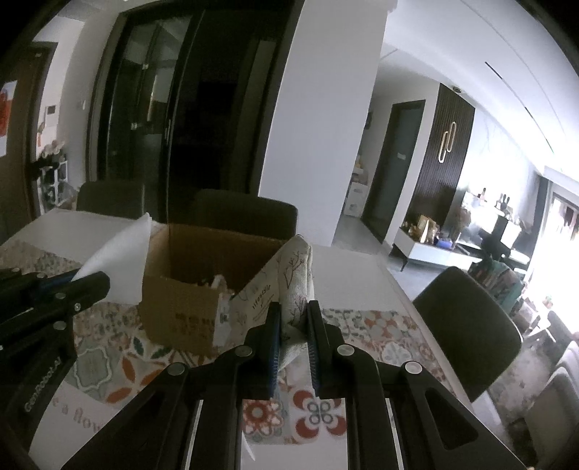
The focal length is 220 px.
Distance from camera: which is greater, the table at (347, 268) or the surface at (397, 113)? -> surface at (397, 113)
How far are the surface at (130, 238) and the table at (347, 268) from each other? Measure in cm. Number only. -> 60.3
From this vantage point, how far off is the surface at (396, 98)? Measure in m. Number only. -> 2.593
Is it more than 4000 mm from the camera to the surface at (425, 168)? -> No
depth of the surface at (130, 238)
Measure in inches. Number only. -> 5.1
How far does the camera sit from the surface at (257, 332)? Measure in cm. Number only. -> 8.8
